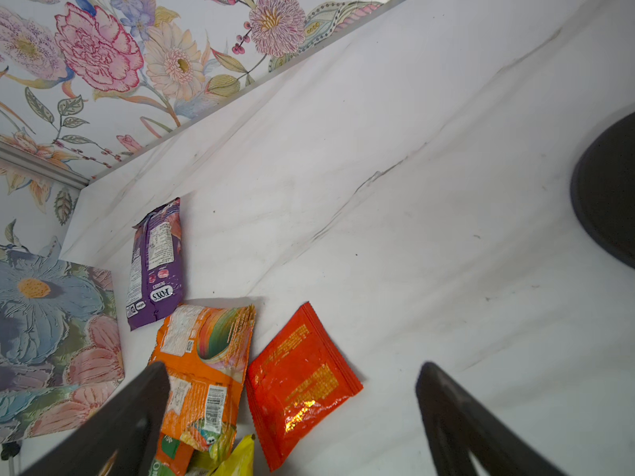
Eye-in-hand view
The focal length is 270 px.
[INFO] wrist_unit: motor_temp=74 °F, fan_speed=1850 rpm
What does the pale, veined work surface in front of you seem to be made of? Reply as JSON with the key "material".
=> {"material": "marble or a marble-effect surface"}
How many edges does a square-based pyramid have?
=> Eight edges
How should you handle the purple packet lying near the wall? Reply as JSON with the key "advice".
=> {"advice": "Grip it gently by its sides and avoid squeezing hard, so the wrapper doesn't tear and the contents aren't crushed."}
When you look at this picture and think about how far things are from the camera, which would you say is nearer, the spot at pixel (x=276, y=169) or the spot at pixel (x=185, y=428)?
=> The spot at pixel (x=185, y=428)
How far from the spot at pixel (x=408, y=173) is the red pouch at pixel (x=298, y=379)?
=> About 8.1 inches
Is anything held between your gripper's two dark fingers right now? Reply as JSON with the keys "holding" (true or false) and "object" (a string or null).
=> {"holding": false, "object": null}
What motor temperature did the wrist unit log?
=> The wrist unit logged a motor temperature of 74 °F.
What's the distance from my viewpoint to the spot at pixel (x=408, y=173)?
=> About 10.4 inches
